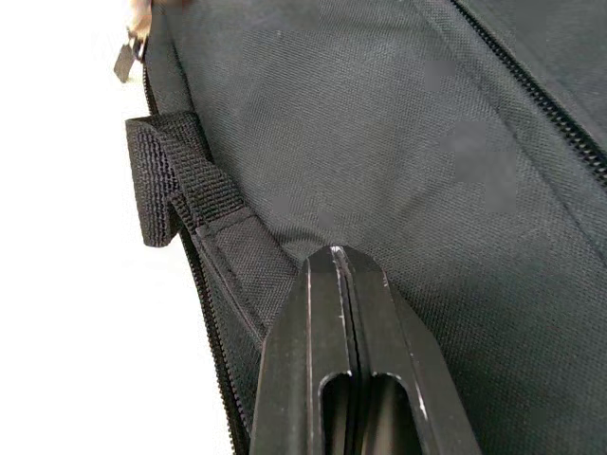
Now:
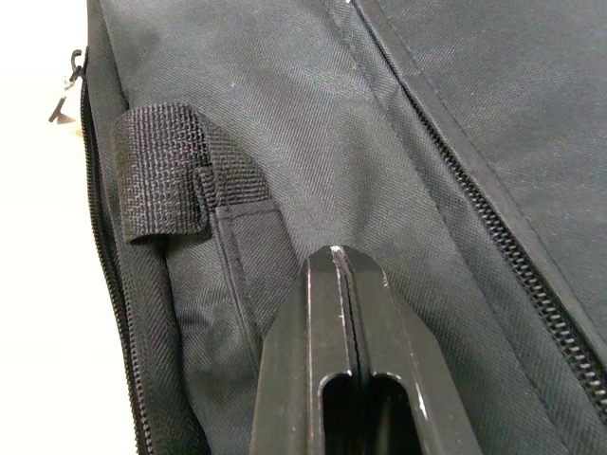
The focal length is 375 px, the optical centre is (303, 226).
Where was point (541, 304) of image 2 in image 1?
out of view
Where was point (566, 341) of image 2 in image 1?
out of view
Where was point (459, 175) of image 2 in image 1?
[534, 94]
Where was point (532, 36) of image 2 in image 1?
out of view
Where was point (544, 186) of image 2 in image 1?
out of view
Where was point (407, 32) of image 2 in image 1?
out of view
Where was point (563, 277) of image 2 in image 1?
out of view
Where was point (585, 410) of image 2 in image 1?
out of view
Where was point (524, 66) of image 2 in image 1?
out of view
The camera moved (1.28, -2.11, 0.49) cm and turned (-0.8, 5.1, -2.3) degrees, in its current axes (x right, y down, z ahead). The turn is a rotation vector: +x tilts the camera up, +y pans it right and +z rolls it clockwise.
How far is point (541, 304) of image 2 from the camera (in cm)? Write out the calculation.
In image 1: out of view, so can't triangulate
Depth ≈ 8.3 cm
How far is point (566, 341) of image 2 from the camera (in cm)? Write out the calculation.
In image 1: out of view, so can't triangulate
Depth ≈ 7.9 cm
